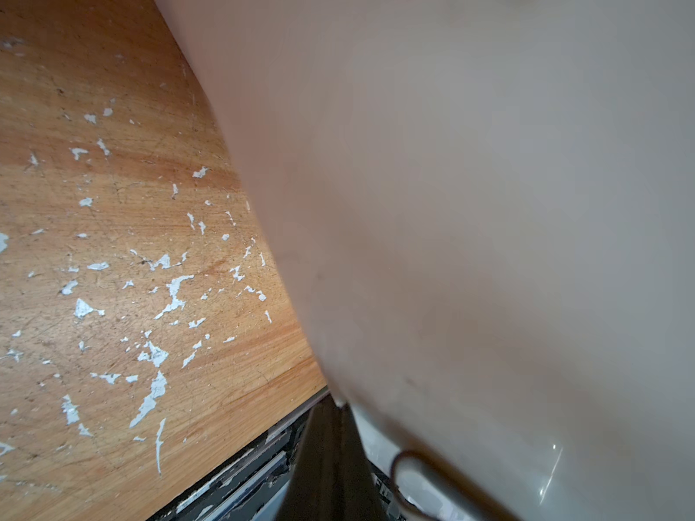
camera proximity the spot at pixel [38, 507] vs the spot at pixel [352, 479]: spot at pixel [352, 479]
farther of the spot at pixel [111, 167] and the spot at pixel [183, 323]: spot at pixel [183, 323]
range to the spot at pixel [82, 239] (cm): 14.4
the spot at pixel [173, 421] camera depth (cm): 23.2
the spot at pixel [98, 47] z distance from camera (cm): 12.6
